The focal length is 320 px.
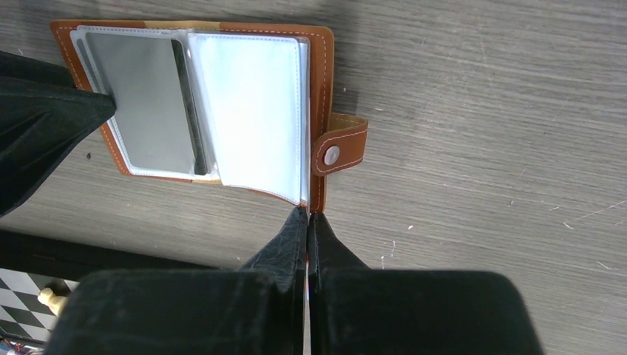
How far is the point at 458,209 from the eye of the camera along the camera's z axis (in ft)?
0.678

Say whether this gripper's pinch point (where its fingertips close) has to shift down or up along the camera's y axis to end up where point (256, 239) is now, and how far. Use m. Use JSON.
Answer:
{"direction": "down", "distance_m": 0.032}

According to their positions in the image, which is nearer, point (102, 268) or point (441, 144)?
point (441, 144)

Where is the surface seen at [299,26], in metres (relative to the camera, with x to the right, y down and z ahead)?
(-0.007, -0.070, 0.146)

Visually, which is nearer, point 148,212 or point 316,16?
point 316,16

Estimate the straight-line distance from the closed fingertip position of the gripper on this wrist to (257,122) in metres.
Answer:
0.062

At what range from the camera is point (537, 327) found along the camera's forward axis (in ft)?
0.870

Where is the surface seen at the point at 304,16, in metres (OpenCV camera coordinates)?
(-0.005, -0.078, 0.153)

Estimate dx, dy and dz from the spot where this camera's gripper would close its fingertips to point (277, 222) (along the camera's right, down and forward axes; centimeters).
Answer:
(-2.5, 1.6, 9.1)

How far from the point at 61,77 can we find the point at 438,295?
0.748 ft

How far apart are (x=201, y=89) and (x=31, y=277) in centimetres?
25.4

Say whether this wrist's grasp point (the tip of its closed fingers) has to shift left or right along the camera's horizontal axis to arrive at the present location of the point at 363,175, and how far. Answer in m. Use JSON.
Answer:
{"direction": "right", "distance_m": 0.033}

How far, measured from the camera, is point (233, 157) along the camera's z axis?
0.196 metres

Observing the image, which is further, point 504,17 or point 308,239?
point 504,17

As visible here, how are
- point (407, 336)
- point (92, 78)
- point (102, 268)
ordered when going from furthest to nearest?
point (102, 268), point (92, 78), point (407, 336)

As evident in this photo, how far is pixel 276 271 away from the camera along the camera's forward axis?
0.077 metres

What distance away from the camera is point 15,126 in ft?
0.464

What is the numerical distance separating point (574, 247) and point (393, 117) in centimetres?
15.5

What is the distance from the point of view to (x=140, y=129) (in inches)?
7.72

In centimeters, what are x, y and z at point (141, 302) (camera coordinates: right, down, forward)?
(-1.8, 1.3, 3.2)

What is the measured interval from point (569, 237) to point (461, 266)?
0.070 metres

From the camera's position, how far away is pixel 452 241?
22.4 cm

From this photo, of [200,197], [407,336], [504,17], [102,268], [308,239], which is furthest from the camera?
[102,268]

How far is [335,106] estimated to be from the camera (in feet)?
0.585

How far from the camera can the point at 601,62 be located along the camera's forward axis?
145mm

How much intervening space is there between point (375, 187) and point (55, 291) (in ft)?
0.985

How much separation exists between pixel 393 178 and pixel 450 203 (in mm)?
42
